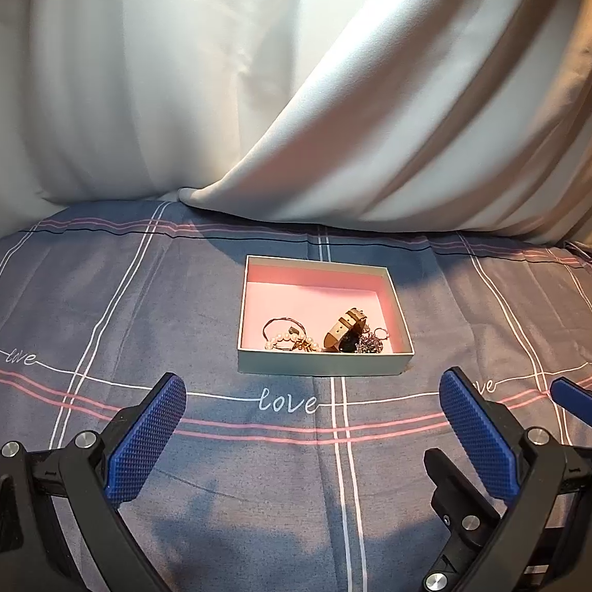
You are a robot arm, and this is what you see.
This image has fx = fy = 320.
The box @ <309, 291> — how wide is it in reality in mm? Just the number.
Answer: 214
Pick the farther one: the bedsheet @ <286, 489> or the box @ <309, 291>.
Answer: box
